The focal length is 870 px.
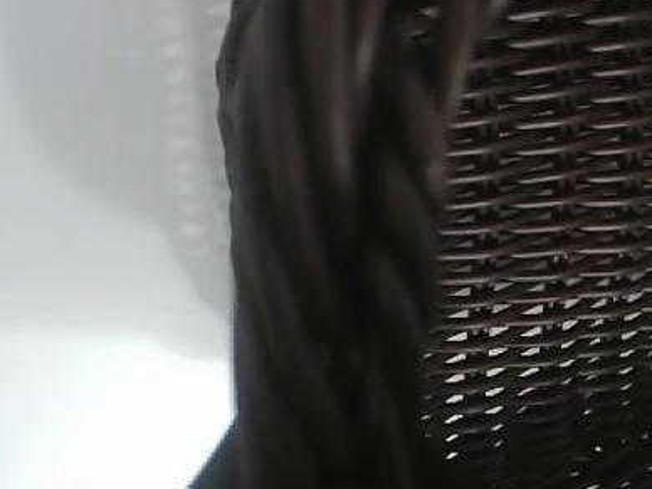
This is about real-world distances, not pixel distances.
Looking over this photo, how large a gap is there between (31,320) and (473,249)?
11.6 cm

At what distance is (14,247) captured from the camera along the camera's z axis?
222 millimetres

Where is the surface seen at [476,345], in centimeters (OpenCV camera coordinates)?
(3.8, 2.5, 21.6)

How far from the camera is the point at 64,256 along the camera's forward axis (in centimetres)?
22.7

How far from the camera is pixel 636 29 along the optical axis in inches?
7.99

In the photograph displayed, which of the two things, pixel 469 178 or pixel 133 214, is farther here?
pixel 133 214

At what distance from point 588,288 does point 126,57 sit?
0.426ft

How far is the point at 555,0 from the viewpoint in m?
0.196

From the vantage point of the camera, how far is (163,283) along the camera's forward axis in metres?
0.239

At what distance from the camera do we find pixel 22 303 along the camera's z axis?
22.7 cm

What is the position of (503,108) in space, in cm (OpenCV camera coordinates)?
(4.1, -3.1, 19.9)

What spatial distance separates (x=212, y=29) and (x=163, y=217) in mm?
51

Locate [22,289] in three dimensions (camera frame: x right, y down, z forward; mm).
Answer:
(-79, 12, 226)

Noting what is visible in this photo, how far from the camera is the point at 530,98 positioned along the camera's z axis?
20.0 centimetres

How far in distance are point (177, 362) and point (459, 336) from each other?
0.084 m

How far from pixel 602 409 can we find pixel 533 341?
0.099 feet

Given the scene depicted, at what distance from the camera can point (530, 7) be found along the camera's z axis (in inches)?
7.66

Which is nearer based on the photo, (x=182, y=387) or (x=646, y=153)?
(x=646, y=153)

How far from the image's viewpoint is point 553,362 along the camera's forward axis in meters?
0.223

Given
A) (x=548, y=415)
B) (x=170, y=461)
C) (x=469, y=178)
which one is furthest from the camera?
(x=170, y=461)

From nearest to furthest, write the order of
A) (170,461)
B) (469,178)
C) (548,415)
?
(469,178)
(548,415)
(170,461)

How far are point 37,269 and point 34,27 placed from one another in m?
0.061
